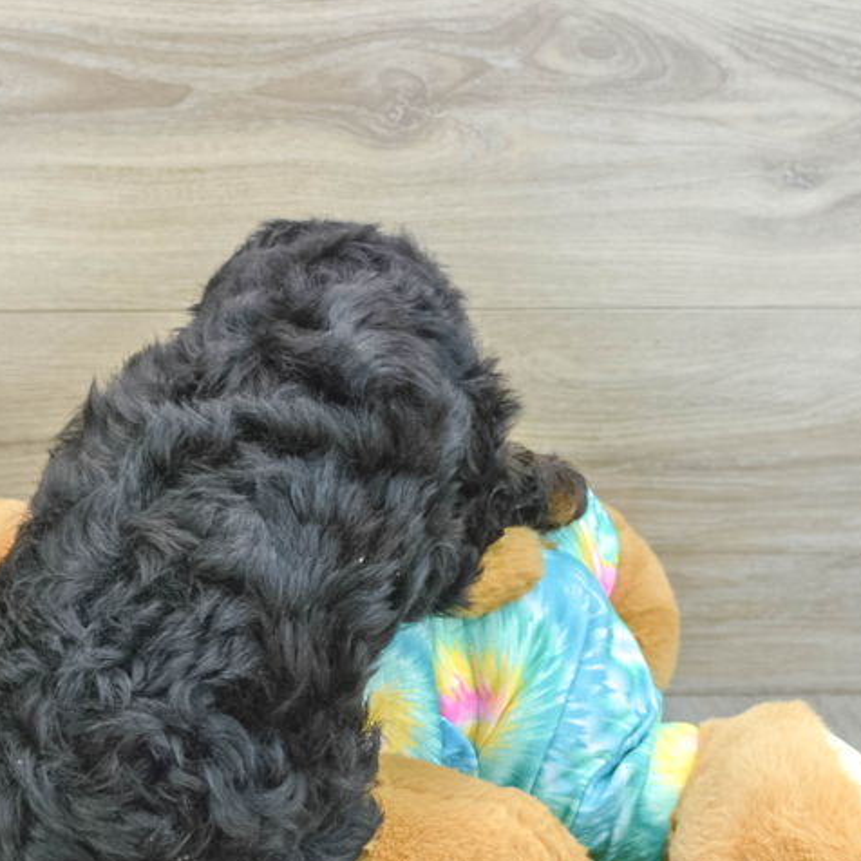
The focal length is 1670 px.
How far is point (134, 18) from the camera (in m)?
0.705
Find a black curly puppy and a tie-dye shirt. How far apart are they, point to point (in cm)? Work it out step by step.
Black curly puppy: pixel (208, 648), depth ≈ 50.9 cm
Tie-dye shirt: pixel (547, 702), depth ≈ 62.1 cm
Offset across the image ≈ 12.5 cm
Depth offset = 62.1 − 50.9 = 11.2 cm
Distance = √(offset across the image² + depth offset²) = √(12.5² + 11.2²) = 16.8 cm
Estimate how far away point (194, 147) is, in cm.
72.3
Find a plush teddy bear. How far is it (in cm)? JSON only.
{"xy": [447, 731], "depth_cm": 61.7}
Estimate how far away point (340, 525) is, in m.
0.524
